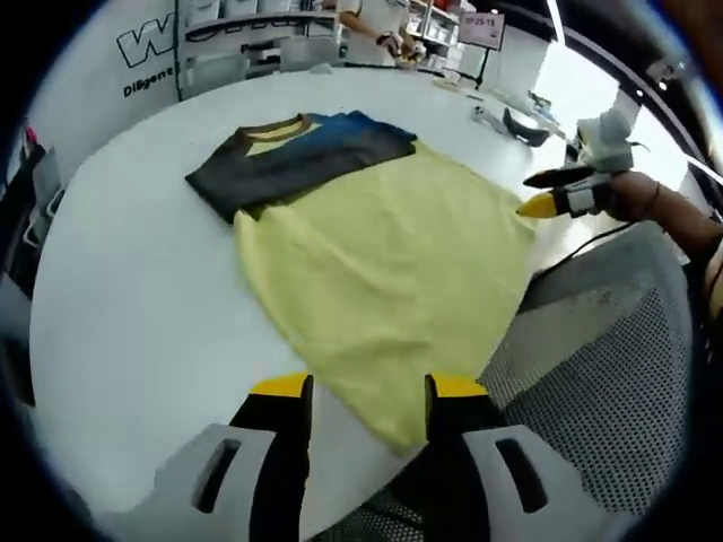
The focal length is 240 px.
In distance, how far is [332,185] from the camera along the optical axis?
25.7cm

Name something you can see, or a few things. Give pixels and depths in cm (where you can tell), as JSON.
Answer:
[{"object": "yellow garment", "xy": [379, 265], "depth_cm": 20.0}, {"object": "mesh chair", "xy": [610, 373]}]

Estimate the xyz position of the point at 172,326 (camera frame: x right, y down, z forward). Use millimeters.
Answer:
(-157, 45, 142)

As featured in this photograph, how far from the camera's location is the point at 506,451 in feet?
0.15

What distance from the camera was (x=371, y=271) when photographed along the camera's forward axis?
0.640ft

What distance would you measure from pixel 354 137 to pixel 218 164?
208mm

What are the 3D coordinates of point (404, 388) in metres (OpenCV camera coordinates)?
(0.025, 0.079, 0.145)

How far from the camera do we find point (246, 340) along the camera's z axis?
15.1 centimetres

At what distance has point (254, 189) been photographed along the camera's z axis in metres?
0.23

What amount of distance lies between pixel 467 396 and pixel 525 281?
19.2 cm

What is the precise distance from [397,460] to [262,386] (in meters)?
0.10

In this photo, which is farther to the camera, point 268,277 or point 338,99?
point 338,99

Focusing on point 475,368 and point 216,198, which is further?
point 216,198

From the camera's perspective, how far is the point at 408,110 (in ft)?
1.65

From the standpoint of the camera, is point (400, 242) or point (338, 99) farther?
point (338, 99)

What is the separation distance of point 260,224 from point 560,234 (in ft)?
1.38

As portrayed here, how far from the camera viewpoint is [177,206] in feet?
0.71

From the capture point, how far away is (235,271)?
18.0 centimetres
